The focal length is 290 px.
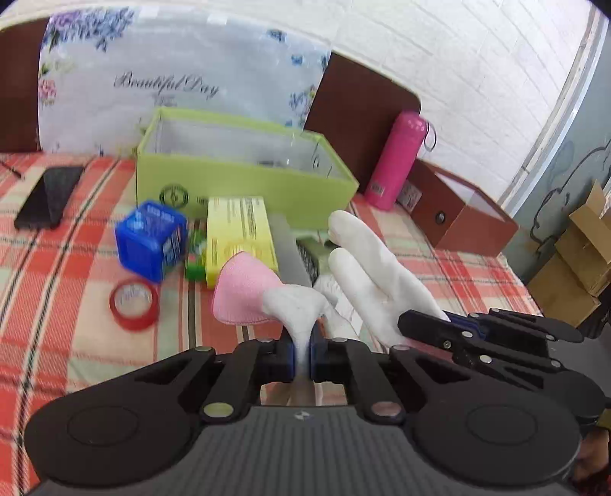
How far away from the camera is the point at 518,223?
82.5cm

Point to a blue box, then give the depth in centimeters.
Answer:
(153, 240), 22.3 centimeters

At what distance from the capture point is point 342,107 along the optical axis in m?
0.437

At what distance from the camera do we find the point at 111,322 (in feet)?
0.677

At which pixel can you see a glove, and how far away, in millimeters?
(290, 301), 145 millimeters

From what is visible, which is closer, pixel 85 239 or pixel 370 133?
pixel 85 239

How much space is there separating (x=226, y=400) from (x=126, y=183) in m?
0.382

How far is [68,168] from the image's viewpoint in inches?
11.92

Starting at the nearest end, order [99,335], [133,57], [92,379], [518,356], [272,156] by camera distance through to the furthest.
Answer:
1. [518,356]
2. [92,379]
3. [99,335]
4. [133,57]
5. [272,156]

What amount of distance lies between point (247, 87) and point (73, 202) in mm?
302

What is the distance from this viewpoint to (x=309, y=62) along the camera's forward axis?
0.368m

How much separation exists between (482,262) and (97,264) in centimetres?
70.4

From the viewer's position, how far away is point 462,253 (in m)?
0.543

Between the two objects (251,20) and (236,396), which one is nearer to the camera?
(236,396)

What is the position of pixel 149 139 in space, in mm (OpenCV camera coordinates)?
(-186, -145, 291)

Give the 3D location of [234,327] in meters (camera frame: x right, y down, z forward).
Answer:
(-0.063, 0.065, 0.255)

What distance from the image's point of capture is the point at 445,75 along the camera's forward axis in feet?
1.419

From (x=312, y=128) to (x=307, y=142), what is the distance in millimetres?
28

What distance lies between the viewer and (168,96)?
351 millimetres
